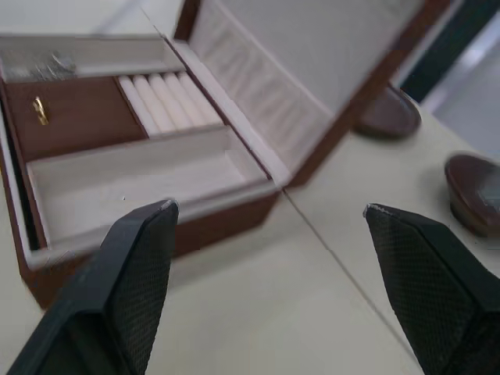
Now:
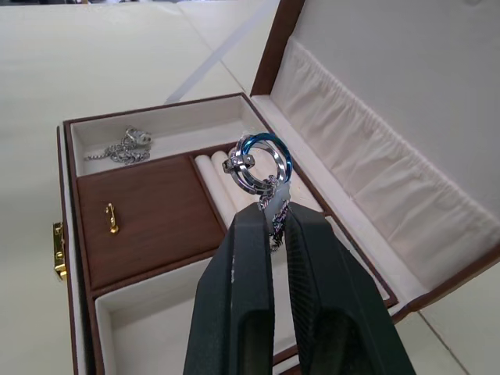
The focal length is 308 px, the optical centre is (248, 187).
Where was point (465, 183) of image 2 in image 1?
[319, 96]
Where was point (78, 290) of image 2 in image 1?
[10, 158]
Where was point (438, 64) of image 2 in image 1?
[303, 9]
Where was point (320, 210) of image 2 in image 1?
[222, 124]
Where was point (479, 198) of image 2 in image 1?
[326, 105]
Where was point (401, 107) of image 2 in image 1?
[281, 44]
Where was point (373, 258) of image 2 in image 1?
[260, 158]
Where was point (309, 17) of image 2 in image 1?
out of view
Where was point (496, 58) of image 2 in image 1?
[333, 4]
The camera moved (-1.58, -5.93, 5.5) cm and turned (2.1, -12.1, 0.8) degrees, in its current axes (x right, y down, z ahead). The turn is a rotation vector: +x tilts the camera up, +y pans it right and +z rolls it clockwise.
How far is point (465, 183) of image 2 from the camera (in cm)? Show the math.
Same point in image 1: (319, 96)
Lens distortion: small
Corrected for the turn = (319, 96) rotated by (-2.1, 12.1, -0.8) degrees = (390, 100)
Parallax in y = 100 - 183 = -83 px
Pixels from centre = 100 - 187 = -87 px
Depth = (focal length * move down - pixels from centre * move ahead) / parallax = (308 * (-5.93) - (-87) * 5.5) / (-83) = (-1826.44 - (-478.5)) / (-83) = -1347.94 / (-83) = 16.2 cm
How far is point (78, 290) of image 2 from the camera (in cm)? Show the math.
Same point in image 1: (10, 158)
Lens distortion: small
Corrected for the turn = (10, 158) rotated by (-2.1, 12.1, -0.8) degrees = (101, 175)
Parallax in y = 175 - 290 = -115 px
Pixels from centre = 175 - 187 = -12 px
Depth = (focal length * move down - pixels from centre * move ahead) / parallax = (308 * (-5.93) - (-12) * 5.5) / (-115) = (-1826.44 - (-66)) / (-115) = -1760.44 / (-115) = 15.3 cm
